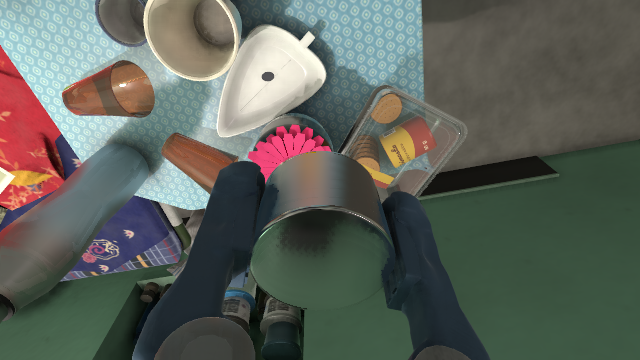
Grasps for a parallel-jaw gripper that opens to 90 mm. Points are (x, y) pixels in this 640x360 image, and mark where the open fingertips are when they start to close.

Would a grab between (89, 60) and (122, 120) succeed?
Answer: Yes

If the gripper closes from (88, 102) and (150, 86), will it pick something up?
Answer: No

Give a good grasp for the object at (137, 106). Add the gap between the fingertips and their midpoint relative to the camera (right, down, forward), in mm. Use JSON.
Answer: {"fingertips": [[84, 66], [117, 120]], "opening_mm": 68, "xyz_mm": [-263, -103, 386]}

